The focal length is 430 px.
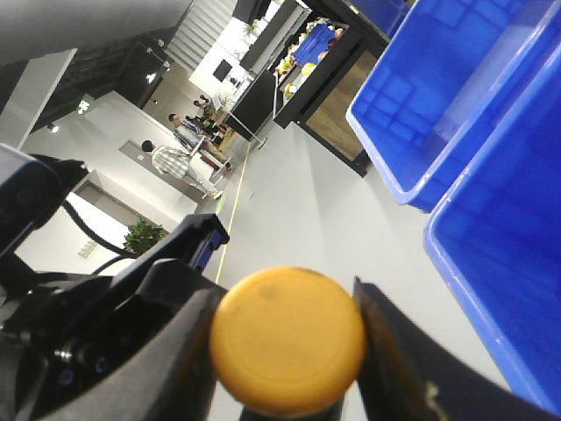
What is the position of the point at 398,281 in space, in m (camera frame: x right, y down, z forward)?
(0.512, 0.342, 1.841)

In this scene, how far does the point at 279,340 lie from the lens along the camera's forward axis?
9.4 cm

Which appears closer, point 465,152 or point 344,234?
point 465,152

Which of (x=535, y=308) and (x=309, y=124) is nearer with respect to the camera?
(x=535, y=308)

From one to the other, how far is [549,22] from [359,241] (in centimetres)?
201.9

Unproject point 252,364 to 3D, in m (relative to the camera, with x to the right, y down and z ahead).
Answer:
(-0.005, 0.034, 0.091)

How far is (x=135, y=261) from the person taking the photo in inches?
7.69

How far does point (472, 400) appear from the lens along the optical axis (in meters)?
0.065

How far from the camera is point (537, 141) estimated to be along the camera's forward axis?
0.346m

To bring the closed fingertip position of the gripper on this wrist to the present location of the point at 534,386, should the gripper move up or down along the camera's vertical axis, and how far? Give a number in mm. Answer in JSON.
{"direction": "down", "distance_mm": 63}

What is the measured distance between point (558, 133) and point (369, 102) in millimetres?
487

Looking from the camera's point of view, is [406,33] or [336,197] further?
[336,197]

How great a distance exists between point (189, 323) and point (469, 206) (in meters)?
0.329

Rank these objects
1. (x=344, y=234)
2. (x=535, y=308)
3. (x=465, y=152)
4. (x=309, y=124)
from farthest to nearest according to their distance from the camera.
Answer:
(x=309, y=124), (x=344, y=234), (x=465, y=152), (x=535, y=308)

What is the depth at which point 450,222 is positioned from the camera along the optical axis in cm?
37.0

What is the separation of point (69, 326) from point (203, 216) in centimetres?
8.6

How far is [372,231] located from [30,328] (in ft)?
7.283

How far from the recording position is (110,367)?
16.4cm

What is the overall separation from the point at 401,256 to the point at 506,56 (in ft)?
4.361

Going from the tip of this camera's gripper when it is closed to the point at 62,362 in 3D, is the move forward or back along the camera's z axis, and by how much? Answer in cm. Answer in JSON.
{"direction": "forward", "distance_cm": 3.7}

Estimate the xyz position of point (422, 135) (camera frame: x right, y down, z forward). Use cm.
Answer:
(27.3, -12.2, 81.5)

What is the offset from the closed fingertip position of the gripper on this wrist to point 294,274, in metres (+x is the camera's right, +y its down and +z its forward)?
(0.001, -0.014, -0.013)

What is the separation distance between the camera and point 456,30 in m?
0.755

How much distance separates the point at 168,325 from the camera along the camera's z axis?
0.091 metres

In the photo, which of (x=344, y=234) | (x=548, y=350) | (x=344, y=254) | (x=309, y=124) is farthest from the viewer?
(x=309, y=124)

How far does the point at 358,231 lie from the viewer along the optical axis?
242.6cm

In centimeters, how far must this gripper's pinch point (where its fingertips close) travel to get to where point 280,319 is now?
2.1
